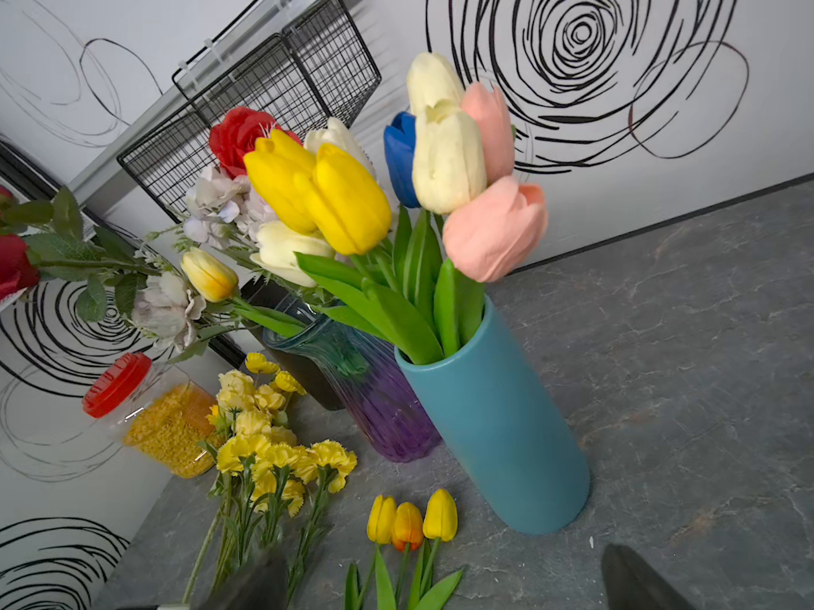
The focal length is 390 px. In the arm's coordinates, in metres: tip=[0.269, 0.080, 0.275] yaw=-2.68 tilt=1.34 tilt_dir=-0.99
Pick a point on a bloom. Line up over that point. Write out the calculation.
Bloom: pixel (493, 232)
Going straight down, the gripper lands: below the image
Error right in the image ≈ 0.028 m
Error up in the image ≈ 0.111 m
Image right, in the arm's axes = (cos(yaw), sin(yaw)) = (cos(-2.68), sin(-2.68)) = (-0.895, -0.445)
Image up, in the arm's axes = (-sin(yaw), cos(yaw)) = (0.445, -0.895)
Move = error right * image right + error up * image up = 0.028 * (-0.895, -0.445) + 0.111 * (0.445, -0.895) = (0.024, -0.112) m
Goal = tip + move = (0.269, 0.080) + (0.024, -0.112) = (0.293, -0.032) m
Distance to move = sqrt(0.024^2 + (-0.112)^2) = 0.115 m
Lined up before moving (within 0.02 m)? 0.115 >= 0.02, so no
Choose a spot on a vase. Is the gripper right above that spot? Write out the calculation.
Vase: pixel (489, 405)
Going straight down, the gripper lands: below the image
Error right in the image ≈ -0.016 m
Error up in the image ≈ 0.125 m
Image right, in the arm's axes = (cos(yaw), sin(yaw)) = (cos(-2.68), sin(-2.68)) = (-0.895, -0.445)
Image up, in the arm's axes = (-sin(yaw), cos(yaw)) = (0.445, -0.895)
Move = error right * image right + error up * image up = -0.016 * (-0.895, -0.445) + 0.125 * (0.445, -0.895) = (0.070, -0.105) m
Goal = tip + move = (0.269, 0.080) + (0.070, -0.105) = (0.339, -0.025) m
Distance to move = sqrt(0.070^2 + (-0.105)^2) = 0.126 m
Lined up (within 0.02 m)? 0.126 >= 0.02, so no
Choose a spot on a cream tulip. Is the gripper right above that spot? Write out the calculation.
Cream tulip: pixel (277, 241)
Going straight down, the gripper lands: below the image
Error right in the image ≈ -0.081 m
Error up in the image ≈ 0.151 m
Image right, in the arm's axes = (cos(yaw), sin(yaw)) = (cos(-2.68), sin(-2.68)) = (-0.895, -0.445)
Image up, in the arm's axes = (-sin(yaw), cos(yaw)) = (0.445, -0.895)
Move = error right * image right + error up * image up = -0.081 * (-0.895, -0.445) + 0.151 * (0.445, -0.895) = (0.140, -0.099) m
Goal = tip + move = (0.269, 0.080) + (0.140, -0.099) = (0.409, -0.019) m
Distance to move = sqrt(0.140^2 + (-0.099)^2) = 0.171 m
Lined up (within 0.02 m)? 0.171 >= 0.02, so no
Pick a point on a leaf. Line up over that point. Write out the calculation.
Leaf: pixel (93, 296)
Going straight down, the gripper lands: below the image
Error right in the image ≈ -0.295 m
Error up in the image ≈ 0.218 m
Image right, in the arm's axes = (cos(yaw), sin(yaw)) = (cos(-2.68), sin(-2.68)) = (-0.895, -0.445)
Image up, in the arm's axes = (-sin(yaw), cos(yaw)) = (0.445, -0.895)
Move = error right * image right + error up * image up = -0.295 * (-0.895, -0.445) + 0.218 * (0.445, -0.895) = (0.361, -0.064) m
Goal = tip + move = (0.269, 0.080) + (0.361, -0.064) = (0.630, 0.016) m
Distance to move = sqrt(0.361^2 + (-0.064)^2) = 0.367 m
Lined up before moving (within 0.02 m)? 0.367 >= 0.02, so no
